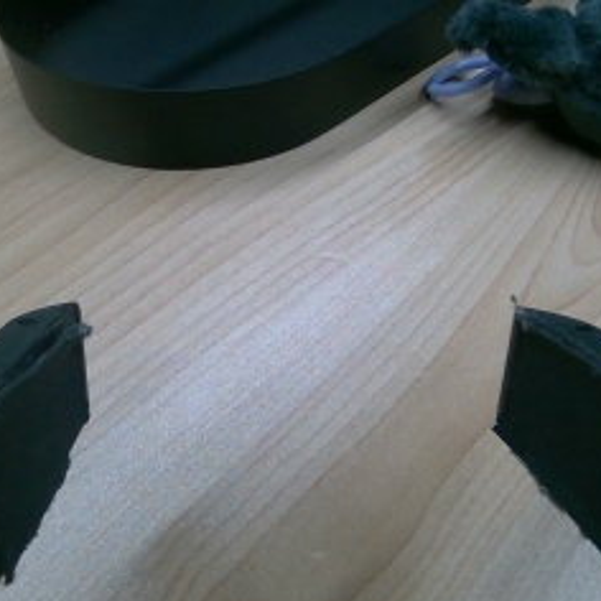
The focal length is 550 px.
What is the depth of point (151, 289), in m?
0.16
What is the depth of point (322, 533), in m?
0.12
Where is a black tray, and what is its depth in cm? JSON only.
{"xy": [248, 87], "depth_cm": 17.5}
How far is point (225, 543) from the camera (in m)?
0.12
